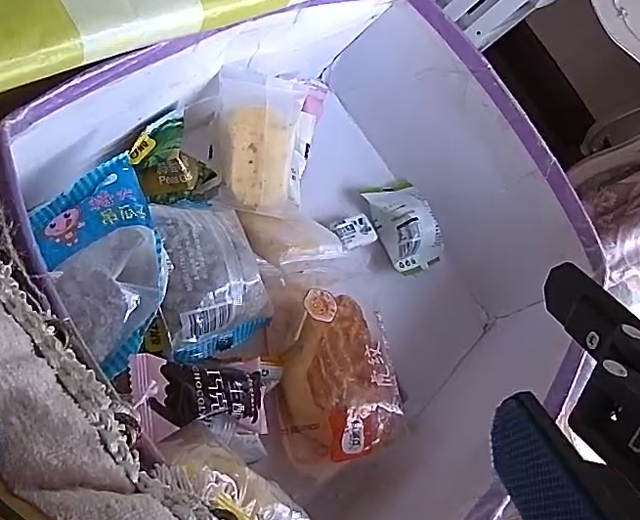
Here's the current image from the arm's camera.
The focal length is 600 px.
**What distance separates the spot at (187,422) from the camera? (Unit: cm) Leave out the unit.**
26.6

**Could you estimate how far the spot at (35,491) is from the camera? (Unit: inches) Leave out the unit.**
3.9

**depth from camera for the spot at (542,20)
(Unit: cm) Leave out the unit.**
159.2

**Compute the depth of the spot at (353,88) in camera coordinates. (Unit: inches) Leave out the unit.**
17.2

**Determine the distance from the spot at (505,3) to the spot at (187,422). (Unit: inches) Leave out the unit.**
42.0

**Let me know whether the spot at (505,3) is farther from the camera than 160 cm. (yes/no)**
no

